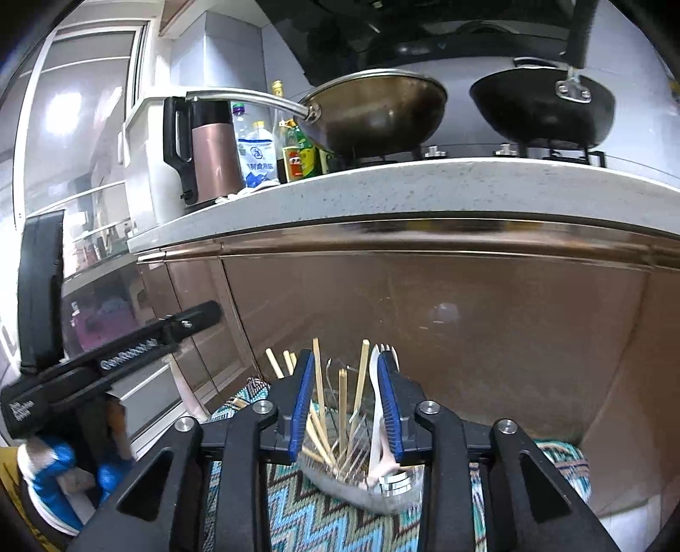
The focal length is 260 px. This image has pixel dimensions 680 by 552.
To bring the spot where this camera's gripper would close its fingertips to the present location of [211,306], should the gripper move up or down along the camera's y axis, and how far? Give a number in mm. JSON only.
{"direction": "up", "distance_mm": 24}

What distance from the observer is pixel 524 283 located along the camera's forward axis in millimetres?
196

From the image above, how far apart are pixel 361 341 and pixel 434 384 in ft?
0.343

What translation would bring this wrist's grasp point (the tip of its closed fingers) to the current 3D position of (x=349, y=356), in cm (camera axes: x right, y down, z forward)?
(0.3, 5.0, 20.5)

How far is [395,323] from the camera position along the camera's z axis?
0.917ft

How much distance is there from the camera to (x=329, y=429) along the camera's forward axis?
0.255m

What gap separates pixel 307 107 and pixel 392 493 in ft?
1.785

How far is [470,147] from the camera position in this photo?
605 mm

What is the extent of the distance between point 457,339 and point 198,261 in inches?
16.92

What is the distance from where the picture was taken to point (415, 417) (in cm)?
7.6

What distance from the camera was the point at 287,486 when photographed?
263mm

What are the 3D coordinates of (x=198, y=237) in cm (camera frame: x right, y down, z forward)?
(-24.7, -8.8, 38.6)

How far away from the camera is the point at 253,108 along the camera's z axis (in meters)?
0.606

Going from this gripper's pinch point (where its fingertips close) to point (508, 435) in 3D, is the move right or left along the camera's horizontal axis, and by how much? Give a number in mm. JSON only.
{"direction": "right", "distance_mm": 49}

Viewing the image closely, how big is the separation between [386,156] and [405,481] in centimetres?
58.1

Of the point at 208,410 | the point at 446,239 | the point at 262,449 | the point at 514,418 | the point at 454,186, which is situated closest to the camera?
the point at 262,449

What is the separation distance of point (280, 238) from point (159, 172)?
0.426 meters

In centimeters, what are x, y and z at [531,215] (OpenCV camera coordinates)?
(15.2, -6.0, 16.9)

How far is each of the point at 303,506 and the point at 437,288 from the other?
0.980ft

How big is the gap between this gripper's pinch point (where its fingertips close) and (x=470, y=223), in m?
0.156

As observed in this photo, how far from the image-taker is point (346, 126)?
1.333ft

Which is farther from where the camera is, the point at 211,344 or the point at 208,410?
the point at 208,410

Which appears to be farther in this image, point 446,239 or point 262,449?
point 446,239

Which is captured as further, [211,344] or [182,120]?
[211,344]

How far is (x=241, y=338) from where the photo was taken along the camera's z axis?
0.451 m

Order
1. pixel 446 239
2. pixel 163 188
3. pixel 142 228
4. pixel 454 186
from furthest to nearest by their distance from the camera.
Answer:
pixel 142 228 > pixel 163 188 > pixel 446 239 > pixel 454 186

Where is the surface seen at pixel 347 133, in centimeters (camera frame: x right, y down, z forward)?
(0.4, -29.1, 42.8)
